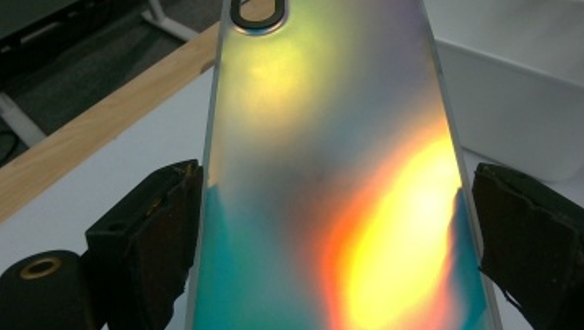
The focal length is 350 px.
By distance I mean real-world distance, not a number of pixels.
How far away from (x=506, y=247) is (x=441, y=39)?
197 mm

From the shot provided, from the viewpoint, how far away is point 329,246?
0.086 meters

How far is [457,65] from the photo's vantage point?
0.240 meters

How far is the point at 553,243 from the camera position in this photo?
6.4 centimetres

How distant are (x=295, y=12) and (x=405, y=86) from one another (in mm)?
49

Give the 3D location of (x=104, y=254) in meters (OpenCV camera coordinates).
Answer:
(-0.033, 0.016, 0.063)

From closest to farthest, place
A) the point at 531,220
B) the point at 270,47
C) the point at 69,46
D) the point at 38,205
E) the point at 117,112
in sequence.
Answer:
the point at 531,220
the point at 270,47
the point at 38,205
the point at 117,112
the point at 69,46

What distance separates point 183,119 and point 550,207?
1.112 feet

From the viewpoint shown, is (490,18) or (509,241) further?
(490,18)

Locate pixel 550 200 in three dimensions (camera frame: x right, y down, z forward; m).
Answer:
(0.053, 0.007, 0.070)

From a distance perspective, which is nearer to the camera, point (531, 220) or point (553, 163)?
point (531, 220)

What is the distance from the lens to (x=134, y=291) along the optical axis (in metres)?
0.065

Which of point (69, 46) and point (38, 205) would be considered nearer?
point (38, 205)

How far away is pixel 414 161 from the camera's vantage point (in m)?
0.093

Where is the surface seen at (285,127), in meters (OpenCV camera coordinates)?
(-0.002, -0.011, 0.101)

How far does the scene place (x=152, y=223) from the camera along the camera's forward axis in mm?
70

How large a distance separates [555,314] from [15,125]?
169.5cm

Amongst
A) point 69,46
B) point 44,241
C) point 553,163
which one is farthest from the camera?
point 69,46

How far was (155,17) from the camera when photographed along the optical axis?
5.463ft

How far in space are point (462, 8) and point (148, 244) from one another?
0.328 m

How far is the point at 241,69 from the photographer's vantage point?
0.371 ft

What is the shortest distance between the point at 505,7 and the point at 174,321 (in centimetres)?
34.5

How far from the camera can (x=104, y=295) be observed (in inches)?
2.60
